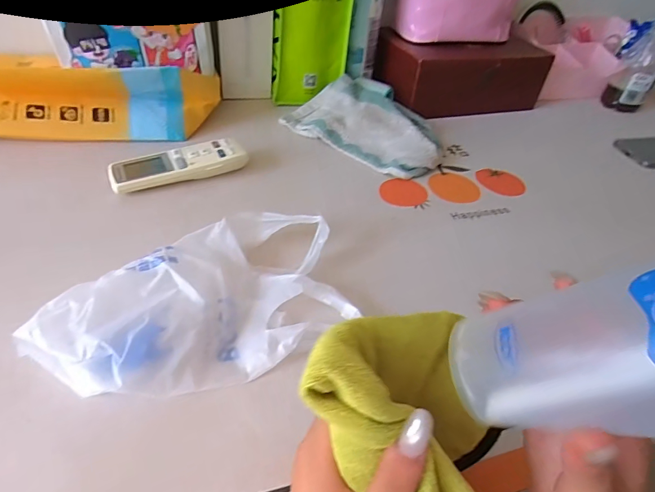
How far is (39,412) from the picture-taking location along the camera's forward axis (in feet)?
0.857

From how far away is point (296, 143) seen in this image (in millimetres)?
547

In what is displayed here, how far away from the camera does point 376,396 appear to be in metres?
0.163

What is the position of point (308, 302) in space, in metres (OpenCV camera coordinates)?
(-0.016, 0.048, 0.341)

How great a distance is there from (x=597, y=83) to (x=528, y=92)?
0.551 feet

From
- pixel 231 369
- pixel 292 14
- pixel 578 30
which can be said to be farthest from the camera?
pixel 578 30

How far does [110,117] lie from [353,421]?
51.0 centimetres

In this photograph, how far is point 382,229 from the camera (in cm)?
44.0

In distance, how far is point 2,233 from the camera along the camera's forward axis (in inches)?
14.76

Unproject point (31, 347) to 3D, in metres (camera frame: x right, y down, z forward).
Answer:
(-0.204, 0.070, 0.277)

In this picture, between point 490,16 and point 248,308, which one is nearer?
point 248,308

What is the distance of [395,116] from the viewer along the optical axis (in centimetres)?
57.3

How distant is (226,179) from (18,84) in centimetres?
29.3

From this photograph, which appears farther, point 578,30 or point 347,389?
point 578,30

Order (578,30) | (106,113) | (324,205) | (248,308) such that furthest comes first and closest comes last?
(578,30) → (106,113) → (324,205) → (248,308)

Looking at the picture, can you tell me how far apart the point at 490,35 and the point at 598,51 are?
0.848ft

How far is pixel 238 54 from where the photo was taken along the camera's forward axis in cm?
60.7

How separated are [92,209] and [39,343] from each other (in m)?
0.177

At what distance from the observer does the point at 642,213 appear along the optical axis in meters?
0.634

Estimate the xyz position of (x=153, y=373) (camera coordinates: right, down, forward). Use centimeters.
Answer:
(-12.1, 8.8, 27.8)

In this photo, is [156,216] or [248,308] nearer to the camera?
[248,308]

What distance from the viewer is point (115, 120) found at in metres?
0.513

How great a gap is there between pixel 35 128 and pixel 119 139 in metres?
0.092
